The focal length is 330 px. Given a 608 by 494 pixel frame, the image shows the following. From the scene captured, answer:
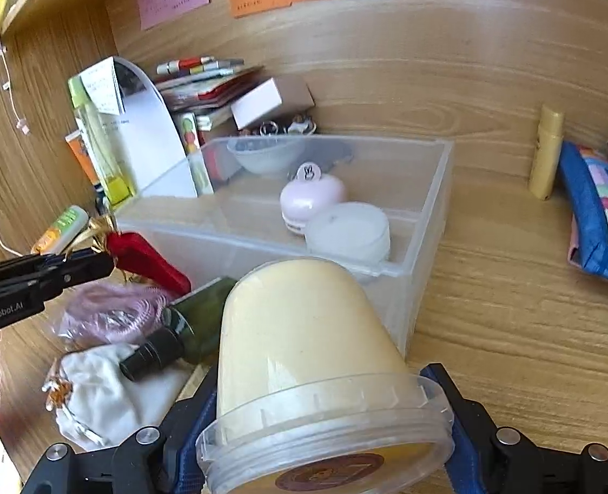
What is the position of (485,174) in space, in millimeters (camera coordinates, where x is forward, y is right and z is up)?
(350, 213, 92)

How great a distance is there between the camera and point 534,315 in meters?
0.191

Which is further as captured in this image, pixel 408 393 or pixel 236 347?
pixel 236 347

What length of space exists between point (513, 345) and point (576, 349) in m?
0.051

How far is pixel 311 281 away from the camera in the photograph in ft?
0.315

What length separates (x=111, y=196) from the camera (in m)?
0.436

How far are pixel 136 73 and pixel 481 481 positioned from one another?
1.396ft

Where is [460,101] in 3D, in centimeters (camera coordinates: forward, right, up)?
(32.3, 17.1, 17.0)

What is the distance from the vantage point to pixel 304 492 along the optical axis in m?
0.071

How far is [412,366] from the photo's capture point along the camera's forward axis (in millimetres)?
186

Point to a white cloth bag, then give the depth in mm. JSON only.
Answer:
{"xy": [114, 403], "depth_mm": 138}

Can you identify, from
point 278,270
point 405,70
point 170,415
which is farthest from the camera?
point 405,70

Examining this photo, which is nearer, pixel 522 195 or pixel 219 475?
pixel 219 475

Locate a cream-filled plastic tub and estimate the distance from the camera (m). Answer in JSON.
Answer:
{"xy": [298, 354], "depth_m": 0.074}

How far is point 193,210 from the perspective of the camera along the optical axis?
1.271ft

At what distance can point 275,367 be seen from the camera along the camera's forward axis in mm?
72

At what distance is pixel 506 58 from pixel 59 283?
1.454ft

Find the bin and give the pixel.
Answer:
(417, 300)

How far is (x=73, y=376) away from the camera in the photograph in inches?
5.48

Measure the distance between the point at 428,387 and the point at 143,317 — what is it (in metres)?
0.196
